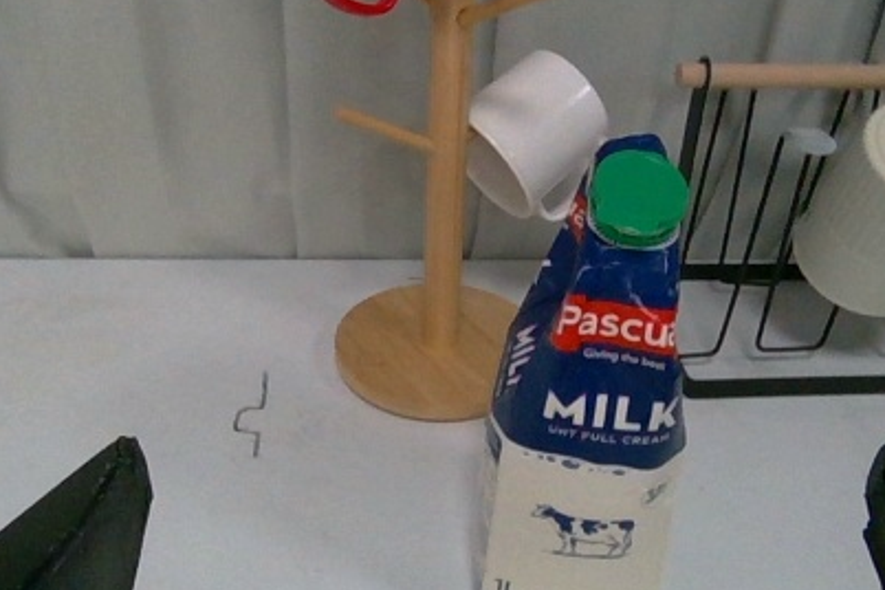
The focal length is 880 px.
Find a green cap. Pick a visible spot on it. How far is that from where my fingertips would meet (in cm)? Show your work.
Where the fingertips would meet: at (488, 449), depth ≈ 10.2 cm
Green cap: at (639, 194), depth ≈ 27.5 cm
Ahead = object depth - fingertip depth = 27.5 - 10.2 = 17.3 cm
Right of the fingertips ≈ 6.3 cm
Down from the fingertips ≈ -4.3 cm
Distance = √(ahead² + right² + down²) = √(17.3² + 6.3² + (-4.3)²) = 18.9 cm
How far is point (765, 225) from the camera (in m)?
0.608
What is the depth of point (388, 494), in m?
0.441
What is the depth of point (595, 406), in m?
0.295
